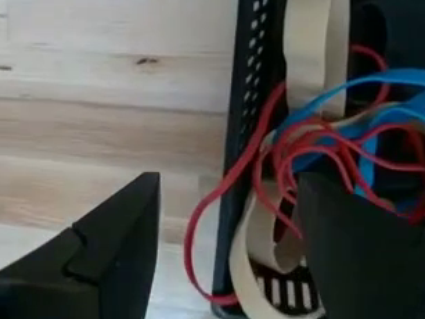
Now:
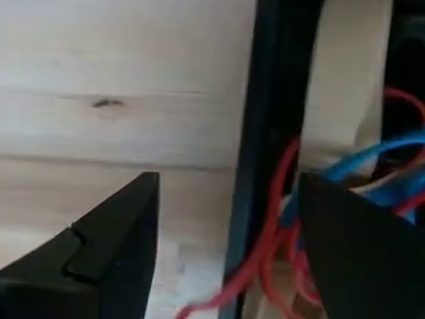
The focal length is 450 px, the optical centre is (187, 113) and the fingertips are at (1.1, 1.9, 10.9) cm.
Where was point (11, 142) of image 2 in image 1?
[77, 91]
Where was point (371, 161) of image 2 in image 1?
[342, 98]
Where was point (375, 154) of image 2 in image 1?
[343, 91]
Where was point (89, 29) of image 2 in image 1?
[134, 5]
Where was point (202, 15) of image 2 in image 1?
out of view
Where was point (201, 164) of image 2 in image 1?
[216, 109]
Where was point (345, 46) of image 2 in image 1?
[309, 11]
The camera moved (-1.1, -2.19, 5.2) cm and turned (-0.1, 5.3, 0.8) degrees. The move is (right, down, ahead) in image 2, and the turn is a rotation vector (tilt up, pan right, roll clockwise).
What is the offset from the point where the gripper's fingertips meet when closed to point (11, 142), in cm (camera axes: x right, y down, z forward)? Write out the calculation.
Same point in image 1: (77, 91)
Lens distortion: small
Without the rotation = (77, 91) rotated by (0.1, -5.3, -0.8) degrees = (31, 91)
Shift in y = 91 - 142 = -51 px
Pixels from centre = 91 - 113 = -22 px
Depth = (focal length * move down - pixels from centre * move ahead) / shift = (450 * (-2.19) - (-22) * 5.2) / (-51) = (-985.5 - (-114.4)) / (-51) = -871.1 / (-51) = 17.1 cm
Right of the camera = (x - centre x) * depth / focal length = (11 - 187) * 17.1 / 450 = -6.7 cm
Down from the camera = (y - centre y) * depth / focal length = (142 - 113) * 17.1 / 450 = 1.1 cm
Offset = (right, down, depth) - fingertips = (-6.7, 1.1, 17.1) - (1.1, 1.9, 10.9) = (-7.8, -0.8, 6.2) cm
Would closing now pinch that exact spot? no
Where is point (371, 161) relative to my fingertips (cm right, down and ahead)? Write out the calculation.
Same point in image 1: (342, 98)
Lens distortion: small
Without the rotation = (342, 98) rotated by (0.1, -5.3, -0.8) degrees = (297, 96)
Shift in x = 297 - 371 = -74 px
Pixels from centre = 297 - 187 = 110 px
Depth = (focal length * move right - pixels from centre * move ahead) / shift = (450 * (-1.1) - 110 * 5.2) / (-74) = (-495 - 572) / (-74) = -1067 / (-74) = 14.4 cm
Right of the camera = (x - centre x) * depth / focal length = (371 - 187) * 14.4 / 450 = 5.9 cm
Down from the camera = (y - centre y) * depth / focal length = (161 - 113) * 14.4 / 450 = 1.5 cm
Offset = (right, down, depth) - fingertips = (5.9, 1.5, 14.4) - (1.1, 1.9, 10.9) = (4.8, -0.4, 3.5) cm
Would closing now pinch that exact spot? no
